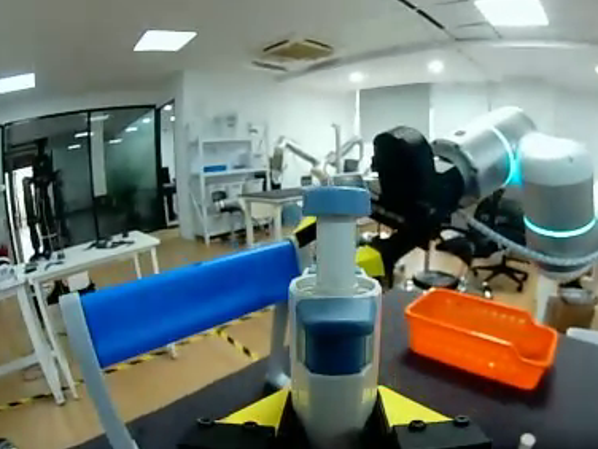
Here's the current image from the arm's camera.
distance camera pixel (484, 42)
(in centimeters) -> Roughly 301.6 cm from the viewpoint.
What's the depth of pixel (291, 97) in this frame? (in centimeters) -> Somewhere near 564.5 cm.
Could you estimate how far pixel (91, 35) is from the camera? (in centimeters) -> It's 254.3 cm away.
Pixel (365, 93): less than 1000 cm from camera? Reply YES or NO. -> YES
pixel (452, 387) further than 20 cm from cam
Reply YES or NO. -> YES
